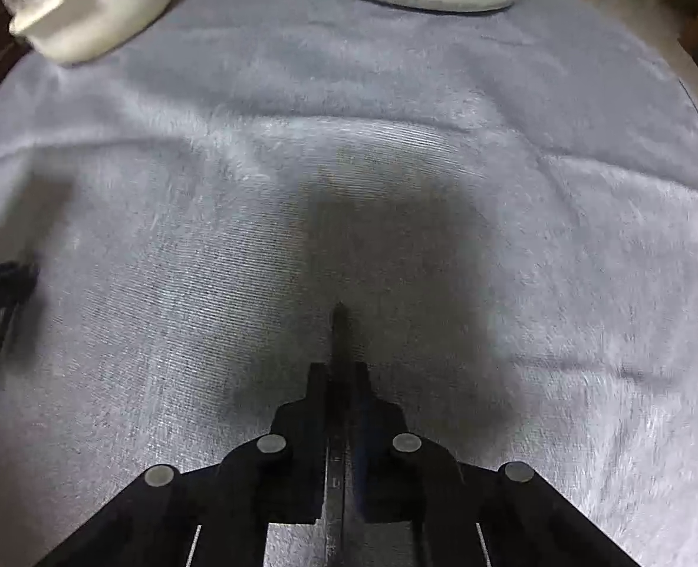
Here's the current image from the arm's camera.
Find the flat dark blade-like utensil. Give the pixel, then the depth in centimeters. Not visible? Then just say 'unknown'.
column 340, row 326, 13.3 cm

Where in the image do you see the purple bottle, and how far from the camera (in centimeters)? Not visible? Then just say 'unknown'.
unknown

